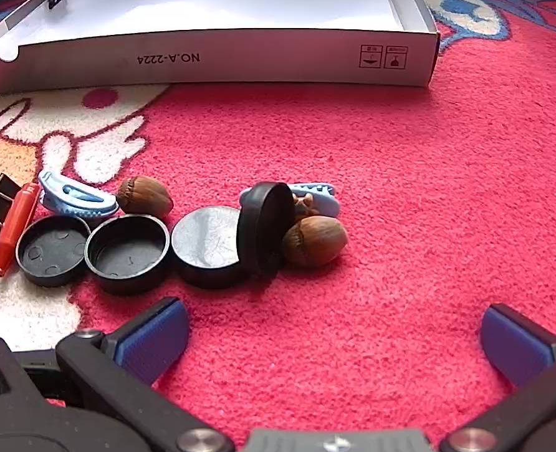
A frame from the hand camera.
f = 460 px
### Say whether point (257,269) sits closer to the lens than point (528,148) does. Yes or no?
yes

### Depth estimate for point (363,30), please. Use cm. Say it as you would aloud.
twenty-three centimetres

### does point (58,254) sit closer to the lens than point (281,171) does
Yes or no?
yes

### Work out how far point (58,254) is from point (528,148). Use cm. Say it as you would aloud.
twenty-two centimetres

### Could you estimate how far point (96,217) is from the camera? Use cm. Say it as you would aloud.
nineteen centimetres

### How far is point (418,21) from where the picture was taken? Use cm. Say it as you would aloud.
twenty-seven centimetres

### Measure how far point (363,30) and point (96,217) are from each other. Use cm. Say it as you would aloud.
sixteen centimetres

